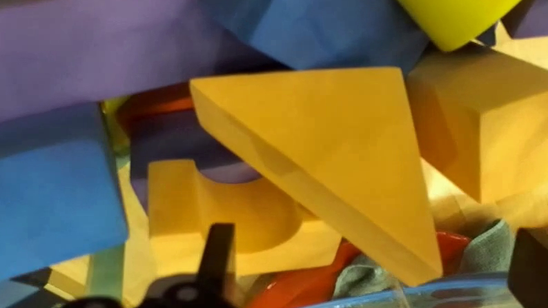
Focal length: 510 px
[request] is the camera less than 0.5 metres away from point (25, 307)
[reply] yes
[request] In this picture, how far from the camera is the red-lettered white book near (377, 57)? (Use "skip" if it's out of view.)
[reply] skip
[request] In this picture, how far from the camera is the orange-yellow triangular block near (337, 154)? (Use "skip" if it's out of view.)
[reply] 0.161 metres
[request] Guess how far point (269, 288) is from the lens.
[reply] 0.379 metres
